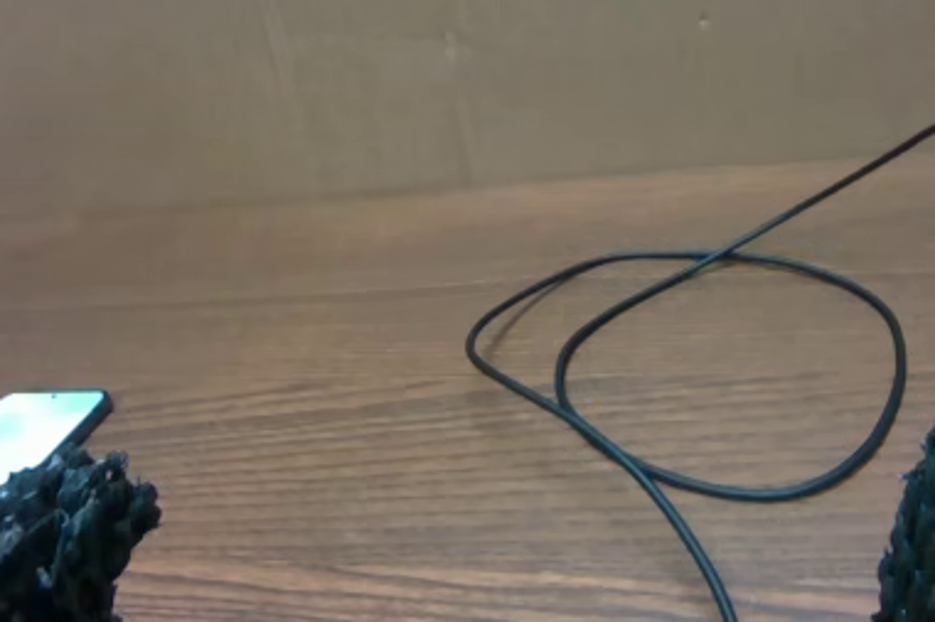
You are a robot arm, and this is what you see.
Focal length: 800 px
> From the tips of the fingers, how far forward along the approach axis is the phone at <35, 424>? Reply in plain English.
It's 27.3 centimeters.
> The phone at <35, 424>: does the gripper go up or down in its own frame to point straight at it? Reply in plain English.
It's down in the gripper's frame.
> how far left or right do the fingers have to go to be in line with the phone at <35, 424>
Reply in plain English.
About 26.7 centimeters left.
